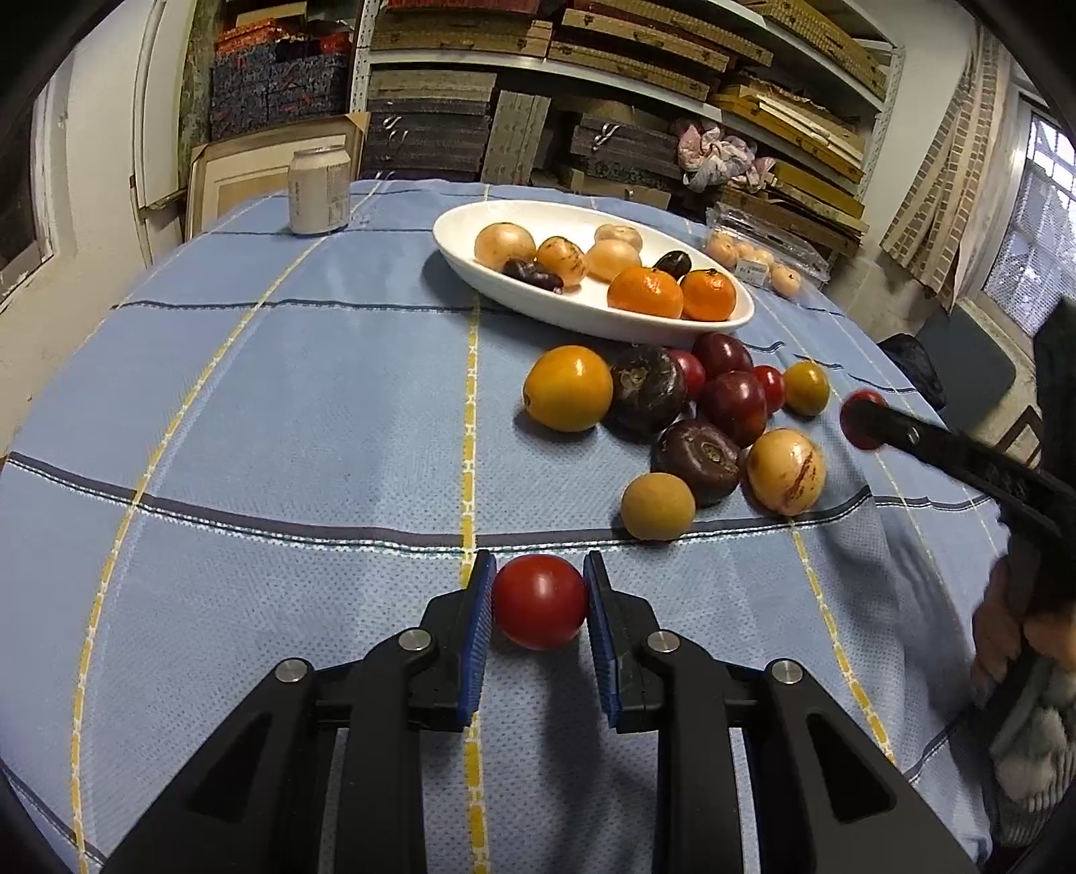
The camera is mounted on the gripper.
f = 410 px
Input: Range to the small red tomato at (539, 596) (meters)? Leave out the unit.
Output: 0.106
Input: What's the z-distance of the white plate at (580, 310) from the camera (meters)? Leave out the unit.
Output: 0.209
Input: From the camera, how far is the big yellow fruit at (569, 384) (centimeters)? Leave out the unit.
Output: 17.1
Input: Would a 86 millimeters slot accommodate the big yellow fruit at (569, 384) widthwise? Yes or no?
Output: Yes
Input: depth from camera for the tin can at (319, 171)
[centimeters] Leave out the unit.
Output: 27.3
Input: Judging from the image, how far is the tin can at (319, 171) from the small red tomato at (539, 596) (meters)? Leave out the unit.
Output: 0.399
